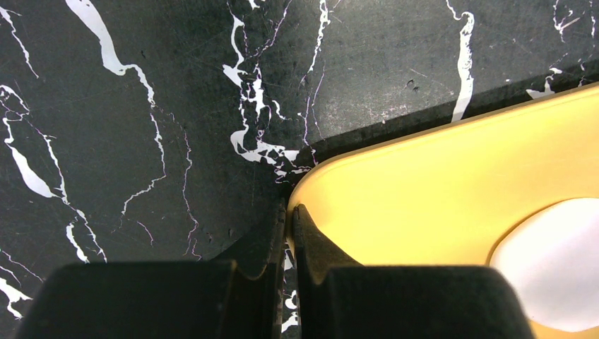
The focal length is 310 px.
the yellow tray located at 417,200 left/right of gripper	right
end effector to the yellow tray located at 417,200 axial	6 mm
